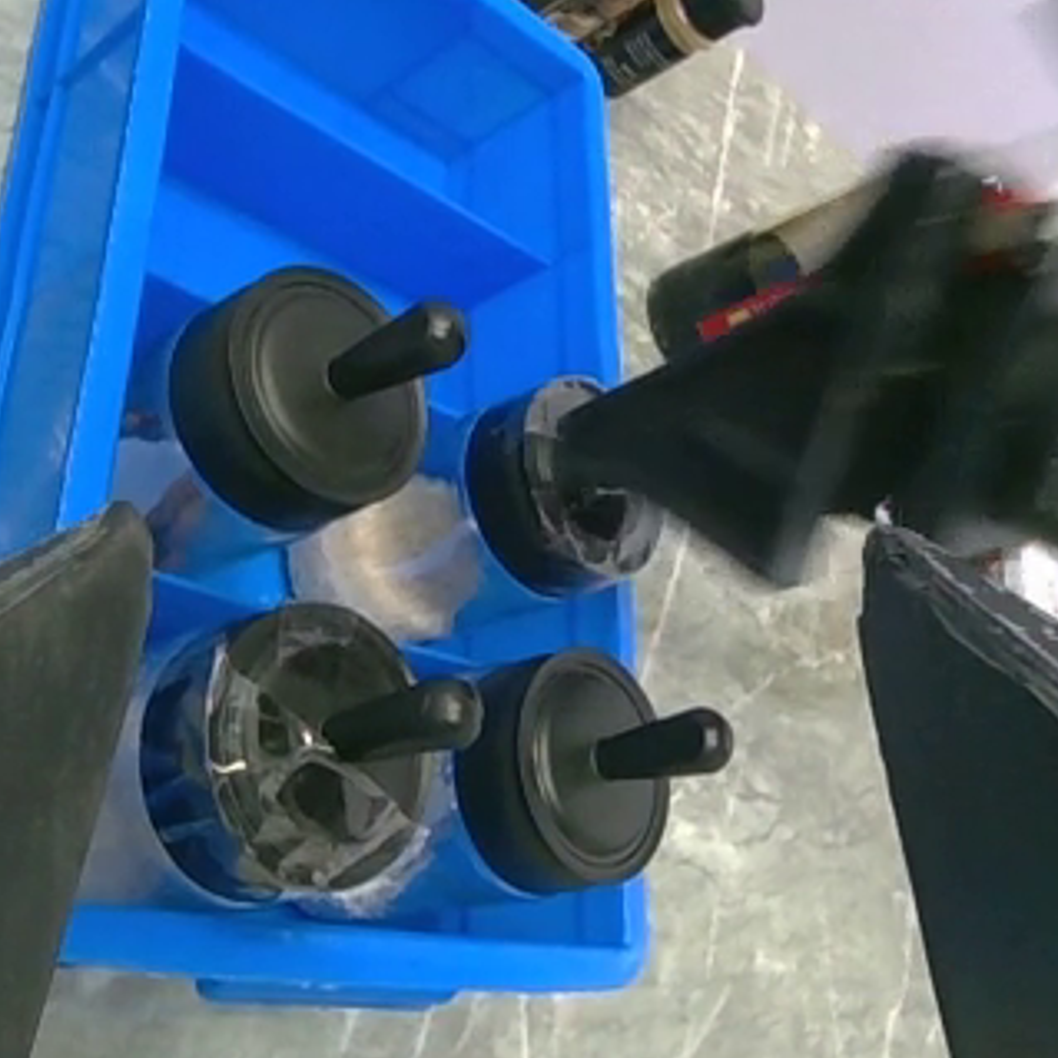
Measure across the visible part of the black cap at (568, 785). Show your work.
Actual span ≈ 6.5 cm
Edge pixels: (514, 886), (628, 677)
Span in pixels = sqrt((628 - 514)^2 + (886 - 677)^2) = 238 px
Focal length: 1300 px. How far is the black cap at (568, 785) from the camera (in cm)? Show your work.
Distance from the camera = focal length * actual span / span in pixels = 1300 * 6.5 / 238 = 35.5 cm
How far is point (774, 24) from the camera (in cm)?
85.7
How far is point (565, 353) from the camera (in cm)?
47.4
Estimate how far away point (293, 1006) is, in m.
0.379
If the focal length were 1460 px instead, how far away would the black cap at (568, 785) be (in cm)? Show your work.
Distance from the camera = focal length * actual span / span in pixels = 1460 * 6.5 / 238 = 39.9 cm
